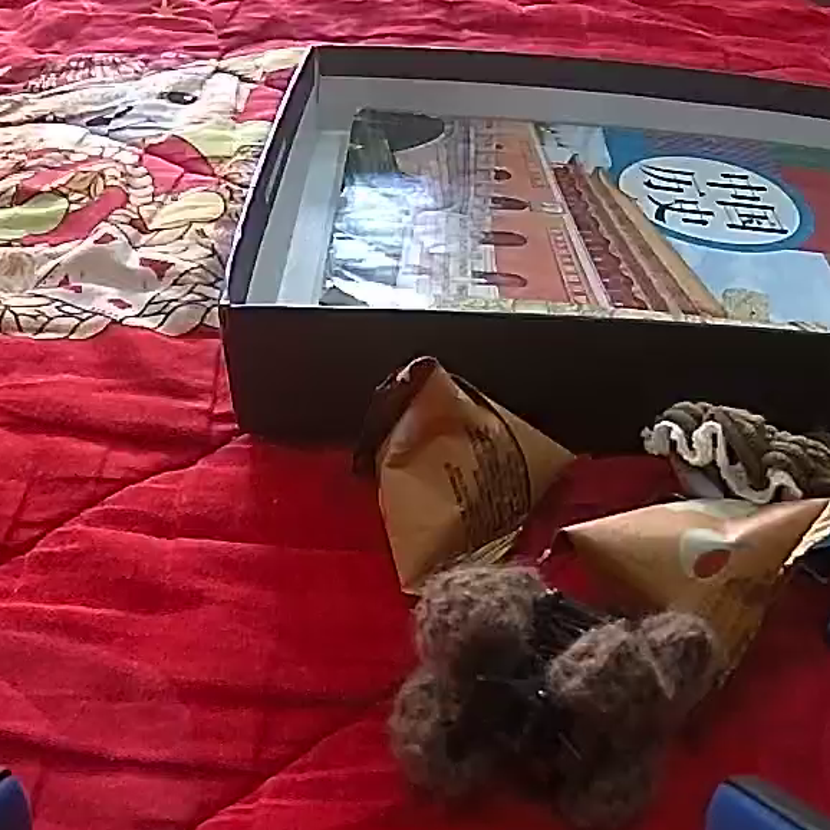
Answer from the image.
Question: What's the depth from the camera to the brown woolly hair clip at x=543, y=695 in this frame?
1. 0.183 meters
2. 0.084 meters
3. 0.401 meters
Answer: 1

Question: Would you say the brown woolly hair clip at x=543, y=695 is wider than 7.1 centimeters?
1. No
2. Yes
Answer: 1

